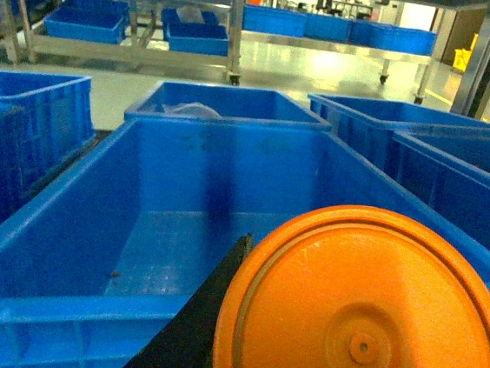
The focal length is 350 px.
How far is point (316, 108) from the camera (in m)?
1.003
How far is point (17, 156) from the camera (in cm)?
51.9
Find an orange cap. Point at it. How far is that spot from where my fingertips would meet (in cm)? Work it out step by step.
Where the fingertips would meet: at (315, 246), depth: about 10.1 cm
Orange cap: at (354, 285), depth: about 6.1 cm
Ahead = object depth - fingertip depth = 6.1 - 10.1 = -4.0 cm
Right of the fingertips: about 0.3 cm
Down from the fingertips: about -0.2 cm
Total distance = sqrt(ahead^2 + right^2 + down^2) = sqrt((-4.0)^2 + 0.3^2 + (-0.2)^2) = 4.0 cm
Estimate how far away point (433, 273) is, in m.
0.065
